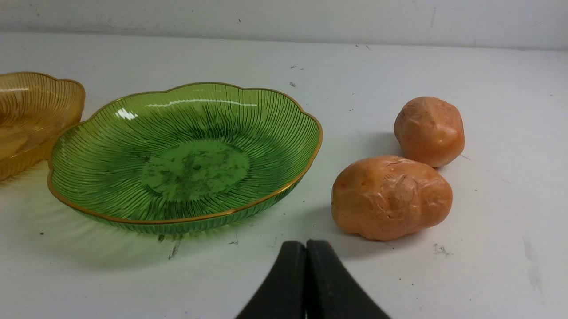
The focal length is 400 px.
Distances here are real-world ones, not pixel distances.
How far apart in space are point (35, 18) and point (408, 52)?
0.725 metres

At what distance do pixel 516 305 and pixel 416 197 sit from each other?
3.82 inches

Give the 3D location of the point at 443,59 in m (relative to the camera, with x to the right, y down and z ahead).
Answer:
(0.252, -0.181, 0.676)

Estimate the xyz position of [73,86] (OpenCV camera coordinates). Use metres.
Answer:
(-0.264, -0.097, 0.488)

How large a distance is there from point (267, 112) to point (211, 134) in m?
0.068

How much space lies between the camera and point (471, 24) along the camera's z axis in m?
0.710

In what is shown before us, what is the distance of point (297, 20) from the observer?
744 mm

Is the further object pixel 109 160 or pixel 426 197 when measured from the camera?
pixel 109 160

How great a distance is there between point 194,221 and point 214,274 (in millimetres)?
44

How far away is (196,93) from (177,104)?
0.085 ft

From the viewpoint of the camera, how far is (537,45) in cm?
71.7

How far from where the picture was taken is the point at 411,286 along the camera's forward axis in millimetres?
289

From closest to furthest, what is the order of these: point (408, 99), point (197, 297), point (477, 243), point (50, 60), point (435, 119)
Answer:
point (197, 297) < point (477, 243) < point (435, 119) < point (408, 99) < point (50, 60)

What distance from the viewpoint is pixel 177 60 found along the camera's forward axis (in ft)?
2.221

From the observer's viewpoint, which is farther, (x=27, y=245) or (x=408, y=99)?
(x=408, y=99)

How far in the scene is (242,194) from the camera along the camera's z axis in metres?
0.371

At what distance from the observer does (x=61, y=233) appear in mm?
337

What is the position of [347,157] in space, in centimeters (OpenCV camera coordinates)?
(5.8, -1.1, 43.0)

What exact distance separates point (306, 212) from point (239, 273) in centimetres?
8.5

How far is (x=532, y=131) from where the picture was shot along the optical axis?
471 millimetres

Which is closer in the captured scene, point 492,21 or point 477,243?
point 477,243

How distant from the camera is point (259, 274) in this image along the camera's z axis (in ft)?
0.981

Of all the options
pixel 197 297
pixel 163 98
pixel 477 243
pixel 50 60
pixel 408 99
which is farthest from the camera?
pixel 50 60
